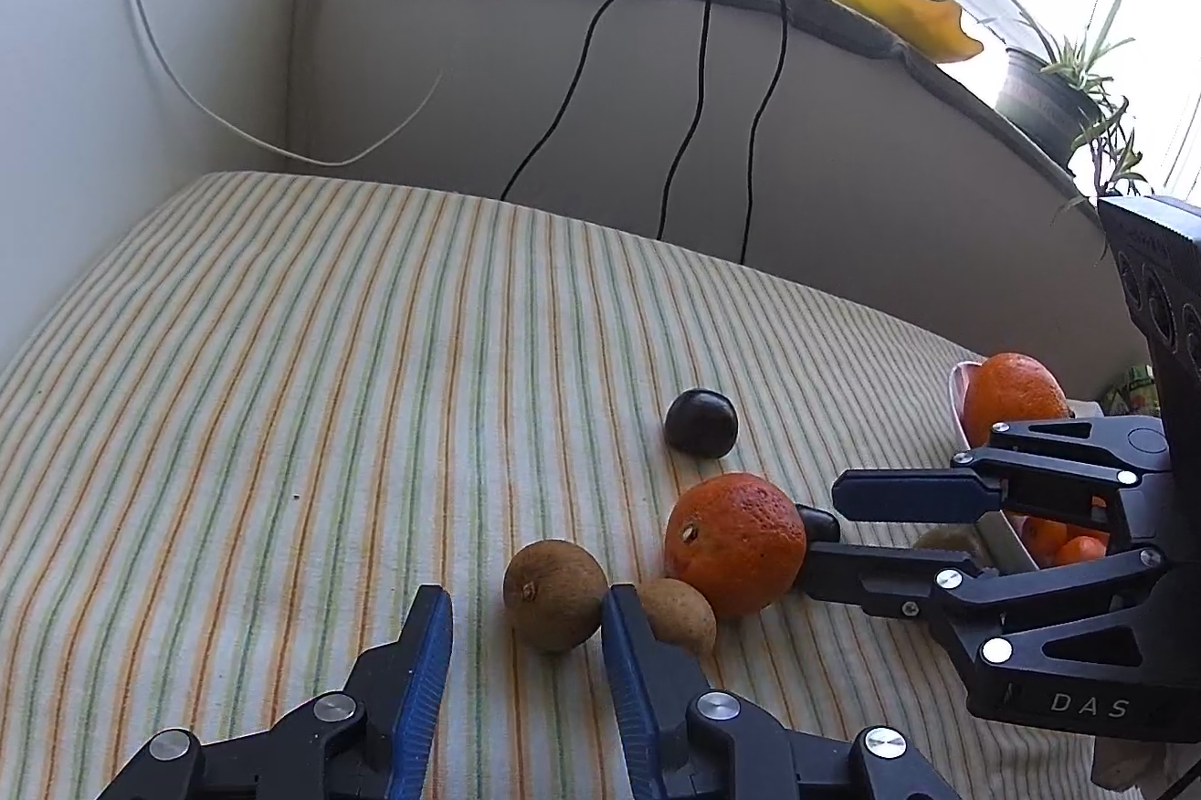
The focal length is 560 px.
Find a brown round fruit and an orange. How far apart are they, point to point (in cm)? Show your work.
Brown round fruit: at (557, 589), depth ~ 11.5 cm
Orange: at (734, 531), depth ~ 12.8 cm
Offset across the image ~ 4.5 cm
Depth offset = 12.8 - 11.5 = 1.3 cm
Straight-line distance = sqrt(offset across the image**2 + depth offset**2) = sqrt(4.5**2 + 1.3**2) = 4.7 cm
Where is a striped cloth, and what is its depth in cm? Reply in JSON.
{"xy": [309, 399], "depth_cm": 16.3}
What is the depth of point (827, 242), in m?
0.439
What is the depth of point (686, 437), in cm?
17.6
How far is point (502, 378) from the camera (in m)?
0.187
